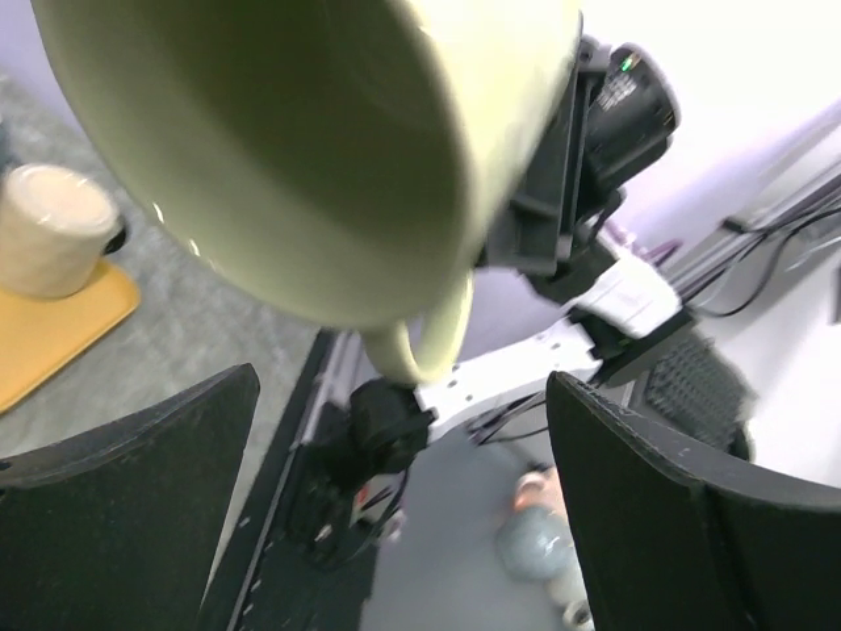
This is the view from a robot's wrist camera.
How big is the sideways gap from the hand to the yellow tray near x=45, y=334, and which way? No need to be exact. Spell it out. Thirty-two centimetres to the left
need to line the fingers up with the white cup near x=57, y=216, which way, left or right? Left
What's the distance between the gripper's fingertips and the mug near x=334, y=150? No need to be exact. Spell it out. Seven centimetres
